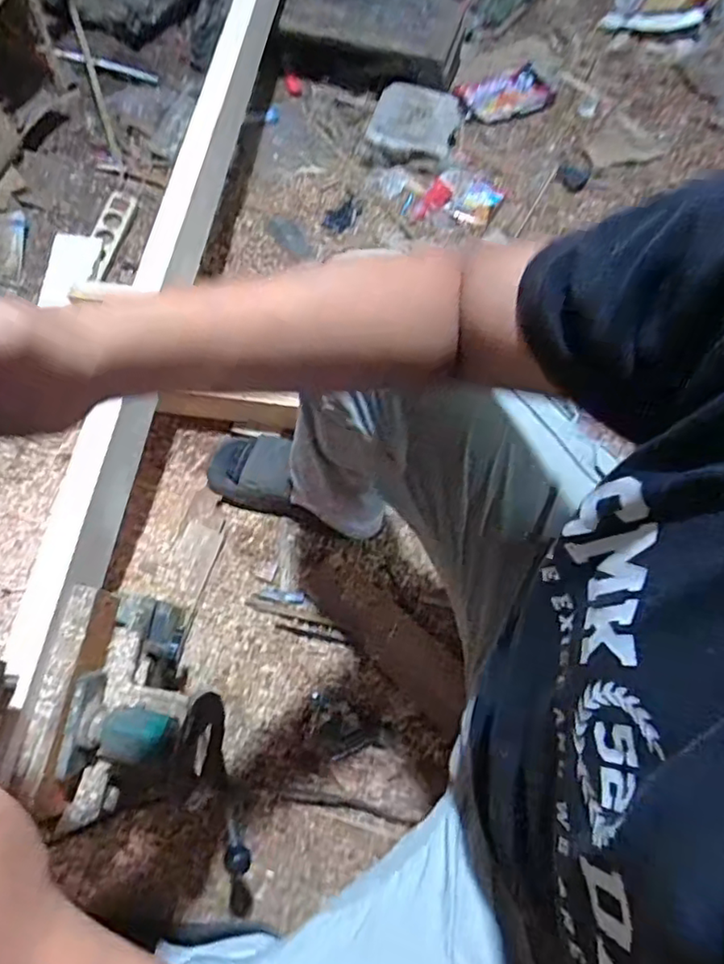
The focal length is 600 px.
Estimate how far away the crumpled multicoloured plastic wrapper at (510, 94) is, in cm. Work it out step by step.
Opposite edges: (463, 110), (547, 83)
Actual size ≈ 19.7 cm
Size in the image = √((547 − 463)² + (110 − 83)²) = 88 px
Depth = focal length × actual size / size in the image = 600 × 19.7 / 88 = 134.3 cm
